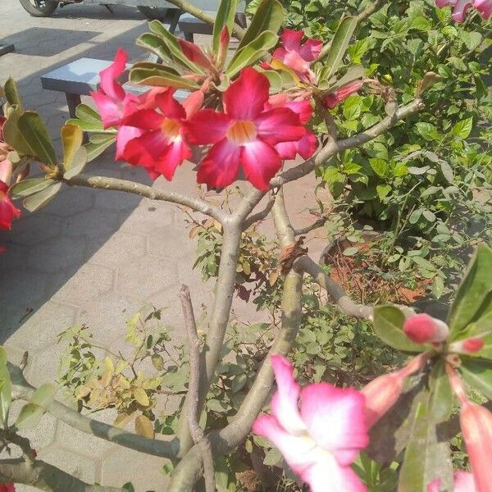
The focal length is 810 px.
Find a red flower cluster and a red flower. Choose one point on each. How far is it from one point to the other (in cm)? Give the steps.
Red flower cluster: at (192, 125), depth ~ 43.5 cm
Red flower: at (243, 134), depth ~ 45.6 cm
Difference in the image plane ~ 2.7 cm
Depth difference = 45.6 - 43.5 = 2.1 cm
Total distance = sqrt(difference in the image plane**2 + depth difference**2) = sqrt(2.7**2 + 2.1**2) = 3.4 cm
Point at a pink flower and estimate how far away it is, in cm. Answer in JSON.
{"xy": [316, 430], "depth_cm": 39.1}
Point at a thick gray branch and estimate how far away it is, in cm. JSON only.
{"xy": [147, 193], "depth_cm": 55.0}
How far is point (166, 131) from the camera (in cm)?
45.5
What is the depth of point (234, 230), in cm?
57.3
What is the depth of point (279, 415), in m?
0.412
